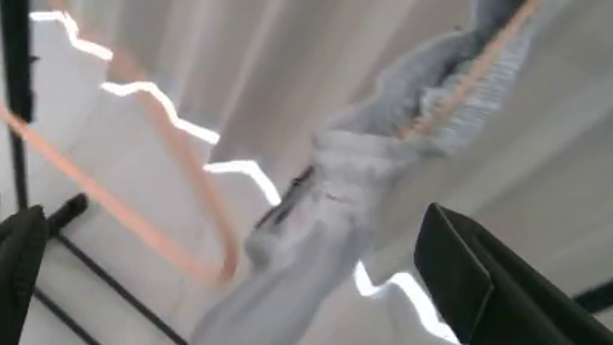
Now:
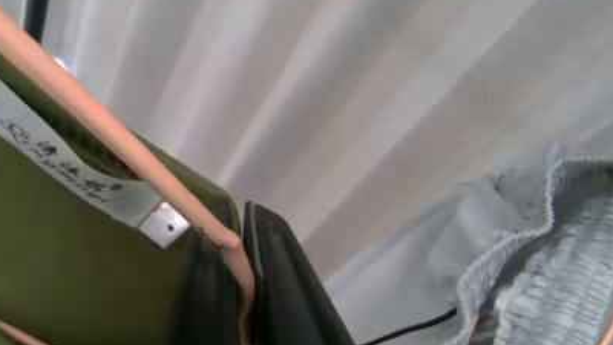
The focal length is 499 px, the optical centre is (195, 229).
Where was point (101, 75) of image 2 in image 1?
[107, 15]
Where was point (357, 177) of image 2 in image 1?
[358, 75]
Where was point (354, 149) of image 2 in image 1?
[352, 47]
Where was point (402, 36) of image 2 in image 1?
out of view
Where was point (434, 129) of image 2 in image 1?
[426, 12]
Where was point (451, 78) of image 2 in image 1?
out of view
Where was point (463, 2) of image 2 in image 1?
out of view
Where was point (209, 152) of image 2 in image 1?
[216, 75]
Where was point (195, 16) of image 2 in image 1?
out of view
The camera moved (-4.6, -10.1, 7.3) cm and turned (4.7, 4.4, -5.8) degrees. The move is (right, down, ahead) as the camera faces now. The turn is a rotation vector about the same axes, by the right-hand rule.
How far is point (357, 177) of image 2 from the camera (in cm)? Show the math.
Same point in image 1: (358, 75)
Lens distortion: small
Corrected for the turn = (358, 75) rotated by (-4.7, -4.4, 5.8) degrees = (326, 136)
Shift in y = 136 − 177 = -41 px
Pixels from centre = 136 − 229 = -93 px
Depth = (focal length × move down − pixels from centre × move ahead) / shift = (499 × (-10.1) − (-93) × 7.3) / (-41) = (-5039.9 − (-678.9)) / (-41) = -4361 / (-41) = 106.4 cm
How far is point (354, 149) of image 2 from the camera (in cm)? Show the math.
Same point in image 1: (352, 47)
Lens distortion: small
Corrected for the turn = (352, 47) rotated by (-4.7, -4.4, 5.8) degrees = (322, 109)
Shift in y = 109 − 149 = -40 px
Pixels from centre = 109 − 229 = -120 px
Depth = (focal length × move down − pixels from centre × move ahead) / shift = (499 × (-10.1) − (-120) × 7.3) / (-40) = (-5039.9 − (-876)) / (-40) = -4163.9 / (-40) = 104.1 cm
